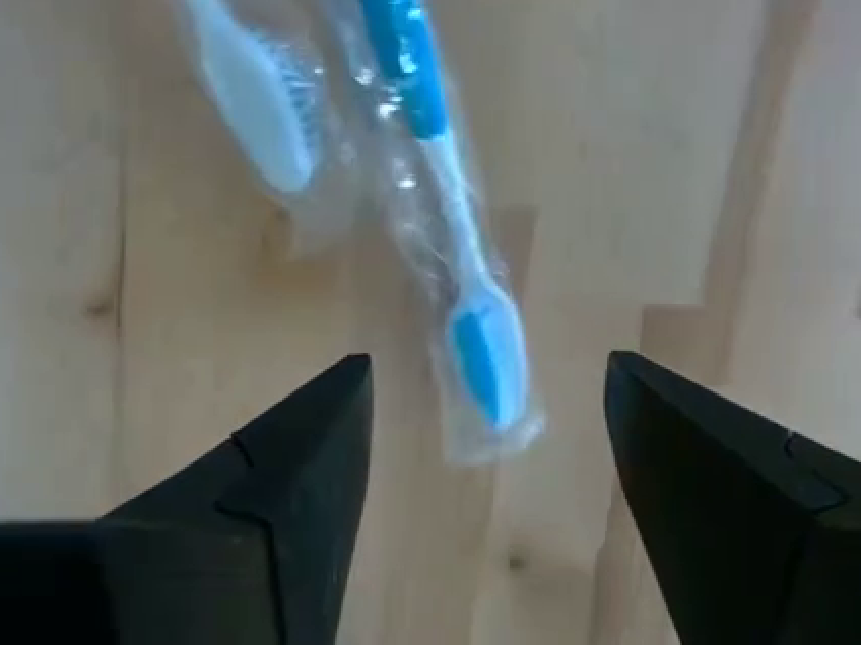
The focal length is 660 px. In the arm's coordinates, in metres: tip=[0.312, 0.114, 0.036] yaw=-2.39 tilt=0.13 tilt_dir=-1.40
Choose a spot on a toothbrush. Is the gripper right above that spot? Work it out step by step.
Toothbrush: at (482, 327)
Going straight down, the gripper lands at: (482, 329)
Gap right in the image ≈ 0.000 m
Gap up in the image ≈ 0.000 m
Image right, in the arm's axes = (cos(yaw), sin(yaw)) = (cos(-2.39), sin(-2.39)) = (-0.731, -0.683)
Image up, in the arm's axes = (-sin(yaw), cos(yaw)) = (0.683, -0.731)
Move = gap right × image right + gap up × image up = 0.000 × (-0.731, -0.683) + 0.000 × (0.683, -0.731) = (0.000, 0.000) m
Target = tip + move = (0.312, 0.114) + (0.000, 0.000) = (0.312, 0.114) m
Distance to move = √(0.000² + 0.000²) = 0.000 m
Lined up (within 0.02 m)? 0.000 < 0.02, so yes
